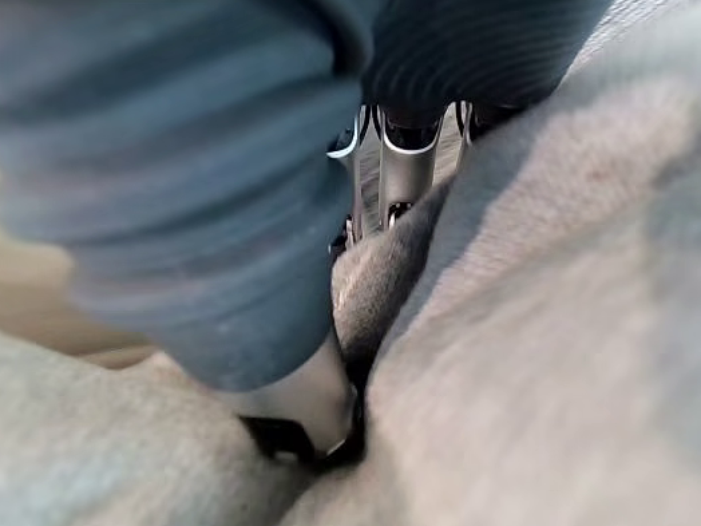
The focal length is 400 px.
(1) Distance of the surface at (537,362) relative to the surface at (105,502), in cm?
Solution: 6.7cm
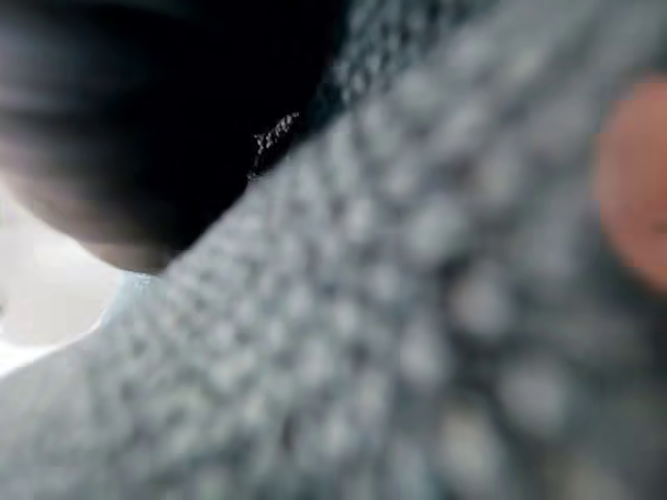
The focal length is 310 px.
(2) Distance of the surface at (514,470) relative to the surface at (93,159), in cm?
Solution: 4.1cm
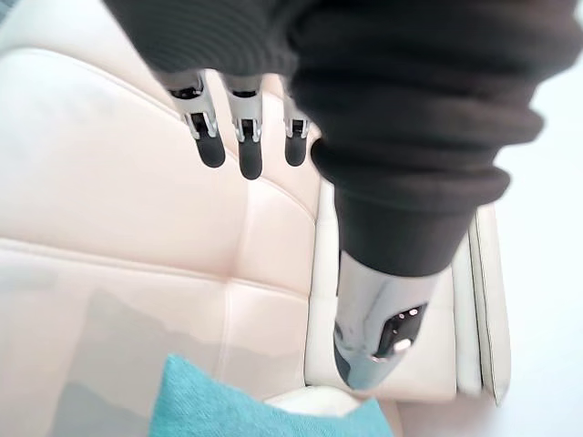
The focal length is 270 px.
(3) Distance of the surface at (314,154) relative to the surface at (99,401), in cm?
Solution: 30.2cm
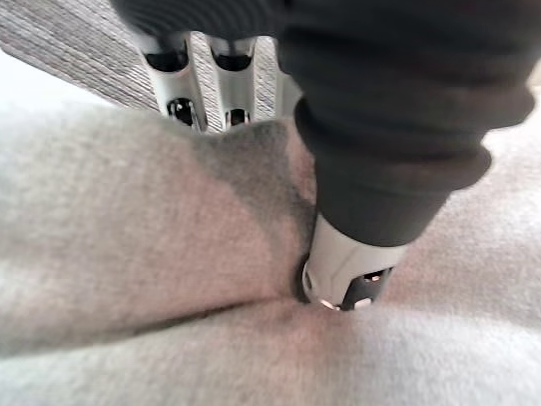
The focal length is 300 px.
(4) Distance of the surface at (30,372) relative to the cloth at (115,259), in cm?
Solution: 3.4cm
